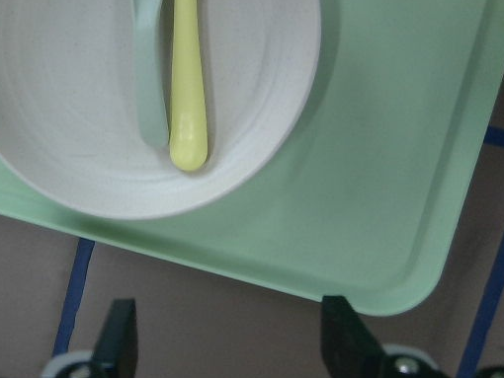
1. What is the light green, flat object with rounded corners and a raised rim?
A tray
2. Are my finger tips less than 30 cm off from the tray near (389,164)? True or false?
True
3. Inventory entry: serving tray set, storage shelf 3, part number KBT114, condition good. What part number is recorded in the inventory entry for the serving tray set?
KBT114
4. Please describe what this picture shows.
A white dish holding two slender utensil-like objects, one yellow and one pale grey-green, rests on a light green tray above a brownish-grey surface marked with blue lines, with dark gripper fingers visible at the lower edge.
